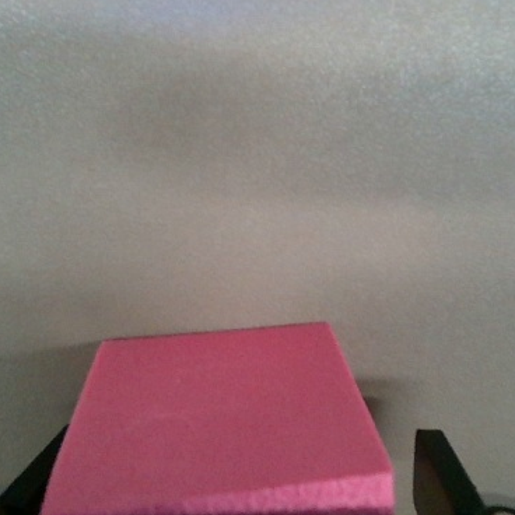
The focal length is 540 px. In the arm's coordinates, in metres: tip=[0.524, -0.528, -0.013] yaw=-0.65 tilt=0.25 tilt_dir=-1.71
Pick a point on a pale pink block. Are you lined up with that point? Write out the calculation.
Pale pink block: pixel (221, 458)
Spot straight below the gripper: (255, 456)
Error right in the picture ~ -0.007 m
Error up in the picture ~ 0.042 m
Picture right, in the arm's axes = (cos(yaw), sin(yaw)) = (cos(-0.65), sin(-0.65)) = (0.796, -0.605)
Picture up, in the arm's axes = (-sin(yaw), cos(yaw)) = (0.605, 0.796)
Move = error right * picture right + error up * picture up = -0.007 * (0.796, -0.605) + 0.042 * (0.605, 0.796) = (0.020, 0.038) m
Target = tip + move = (0.524, -0.528) + (0.020, 0.038) = (0.544, -0.490) m
Length of the move = sqrt(0.020**2 + 0.038**2) = 0.043 m
Lined up (within 0.02 m)? 0.043 >= 0.02, so no
